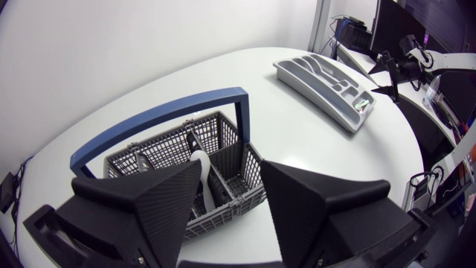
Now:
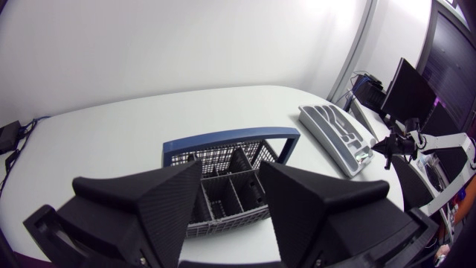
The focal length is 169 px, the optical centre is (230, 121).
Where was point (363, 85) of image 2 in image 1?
[345, 29]
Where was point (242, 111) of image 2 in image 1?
[209, 85]
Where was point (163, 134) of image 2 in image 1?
hidden
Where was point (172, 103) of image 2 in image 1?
[132, 101]
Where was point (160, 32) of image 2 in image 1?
[99, 34]
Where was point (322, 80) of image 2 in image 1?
[298, 34]
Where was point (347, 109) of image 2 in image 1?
[335, 58]
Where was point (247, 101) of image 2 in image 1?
[213, 74]
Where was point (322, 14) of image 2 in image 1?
out of view
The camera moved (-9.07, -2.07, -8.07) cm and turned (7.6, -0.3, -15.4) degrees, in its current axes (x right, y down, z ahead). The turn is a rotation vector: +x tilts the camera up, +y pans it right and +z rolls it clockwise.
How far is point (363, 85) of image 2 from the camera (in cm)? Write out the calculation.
In image 1: (345, 29)
Lens distortion: too large to triangulate
Depth by eye: about 106.3 cm
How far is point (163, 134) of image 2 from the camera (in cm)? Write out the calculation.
In image 1: hidden, so can't triangulate
Depth by eye: about 46.9 cm
